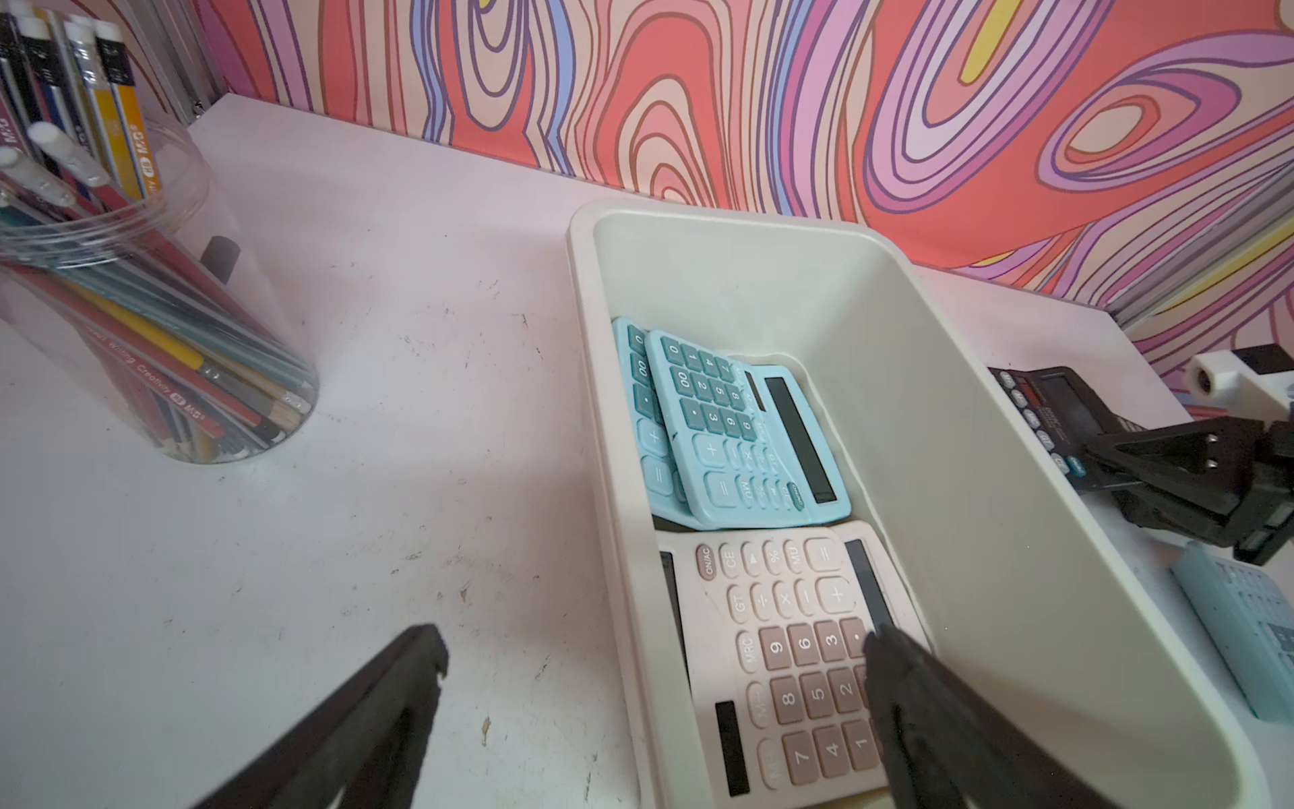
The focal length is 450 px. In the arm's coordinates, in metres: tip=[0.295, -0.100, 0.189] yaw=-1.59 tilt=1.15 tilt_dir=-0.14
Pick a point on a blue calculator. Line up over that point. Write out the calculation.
Blue calculator: at (667, 498)
Where the gripper would land: (559, 727)
Error right in the picture ≈ 0.037 m
Error up in the picture ≈ 0.089 m
Picture right, in the arm's axes = (cos(yaw), sin(yaw)) = (cos(-1.59), sin(-1.59)) = (-0.019, -1.000)
Picture up, in the arm's axes = (-sin(yaw), cos(yaw)) = (1.000, -0.019)
Move = error right · picture right + error up · picture up = 0.037 · (-0.019, -1.000) + 0.089 · (1.000, -0.019) = (0.088, -0.039) m
Target = tip + move = (0.295, -0.100) + (0.088, -0.039) = (0.383, -0.139) m
Distance to move = √(0.088² + (-0.039)²) = 0.096 m
Lined up to begin with (within 0.02 m)? 0.096 ≥ 0.02, so no
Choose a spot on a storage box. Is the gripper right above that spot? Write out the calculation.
Storage box: at (802, 293)
Where the gripper would land: (559, 727)
Error right in the picture ≈ 0.129 m
Error up in the picture ≈ 0.230 m
Picture right, in the arm's axes = (cos(yaw), sin(yaw)) = (cos(-1.59), sin(-1.59)) = (-0.019, -1.000)
Picture up, in the arm's axes = (-sin(yaw), cos(yaw)) = (1.000, -0.019)
Move = error right · picture right + error up · picture up = 0.129 · (-0.019, -1.000) + 0.230 · (1.000, -0.019) = (0.228, -0.133) m
Target = tip + move = (0.295, -0.100) + (0.228, -0.133) = (0.523, -0.233) m
Distance to move = √(0.228² + (-0.133)²) = 0.264 m
Lined up (within 0.02 m)? 0.264 ≥ 0.02, so no
